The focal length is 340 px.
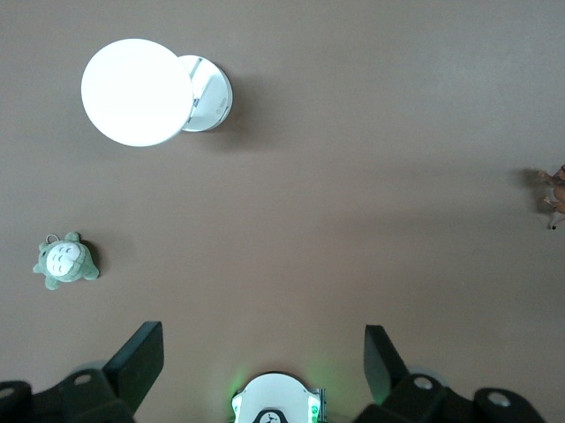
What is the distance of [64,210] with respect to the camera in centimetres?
64.3

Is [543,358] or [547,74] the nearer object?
[547,74]

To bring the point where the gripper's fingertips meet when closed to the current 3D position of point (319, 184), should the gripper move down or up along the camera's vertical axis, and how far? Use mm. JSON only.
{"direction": "up", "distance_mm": 117}

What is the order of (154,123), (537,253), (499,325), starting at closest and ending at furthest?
(154,123)
(537,253)
(499,325)

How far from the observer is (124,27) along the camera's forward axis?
1.825 ft

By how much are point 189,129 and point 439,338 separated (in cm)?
62.0

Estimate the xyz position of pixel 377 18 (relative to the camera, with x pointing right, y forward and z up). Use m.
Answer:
(0.146, 0.536, 0.312)

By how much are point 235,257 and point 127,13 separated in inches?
17.78

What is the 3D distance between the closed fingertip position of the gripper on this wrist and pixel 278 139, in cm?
47.0

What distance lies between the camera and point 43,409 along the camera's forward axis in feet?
0.328

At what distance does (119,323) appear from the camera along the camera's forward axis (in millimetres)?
705

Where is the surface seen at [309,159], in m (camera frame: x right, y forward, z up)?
(0.042, 0.599, 0.098)

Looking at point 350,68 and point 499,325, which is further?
point 499,325

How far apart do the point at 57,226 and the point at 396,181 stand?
0.641m

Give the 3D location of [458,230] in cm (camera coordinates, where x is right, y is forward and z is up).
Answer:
(31.6, 62.1, -2.8)

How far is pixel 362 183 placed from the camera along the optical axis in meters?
0.606

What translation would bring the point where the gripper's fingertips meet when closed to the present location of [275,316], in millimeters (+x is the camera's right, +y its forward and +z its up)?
(-8, 520, -141)

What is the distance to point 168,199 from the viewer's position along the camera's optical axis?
0.629 m

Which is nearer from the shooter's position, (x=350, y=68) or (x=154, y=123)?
(x=154, y=123)

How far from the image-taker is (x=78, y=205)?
64.0cm

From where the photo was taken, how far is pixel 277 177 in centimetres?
61.0

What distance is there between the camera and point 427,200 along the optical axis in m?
0.609

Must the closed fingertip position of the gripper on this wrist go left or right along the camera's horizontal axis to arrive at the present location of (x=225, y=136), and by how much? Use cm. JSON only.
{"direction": "left", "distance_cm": 9.3}

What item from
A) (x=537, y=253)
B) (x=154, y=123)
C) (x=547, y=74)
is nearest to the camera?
(x=154, y=123)

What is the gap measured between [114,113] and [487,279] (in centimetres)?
67.4

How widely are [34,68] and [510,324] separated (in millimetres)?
991

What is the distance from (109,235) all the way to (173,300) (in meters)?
0.177
